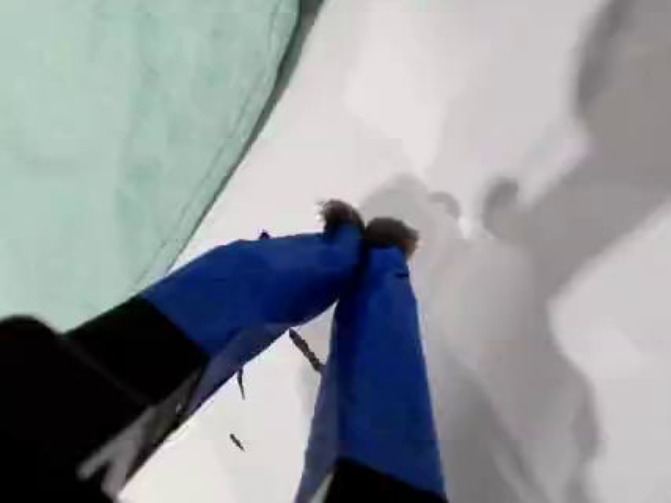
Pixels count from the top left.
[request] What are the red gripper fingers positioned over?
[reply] The fingers are blue, not red; they're over a white surface.
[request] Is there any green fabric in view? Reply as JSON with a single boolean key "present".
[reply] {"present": true}
[request] Give the depth of the point near (54, 85) relative to the camera.
[reply] 26.2 cm
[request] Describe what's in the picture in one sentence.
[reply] A gripper with blue fingers and fuzzy brown tips is held over a white surface with grey shadows, with a pale green piece of fabric at the upper left.
[request] How far away does the spot at (621, 194) sit from the point where this was shot?
[reply] 16.2 cm
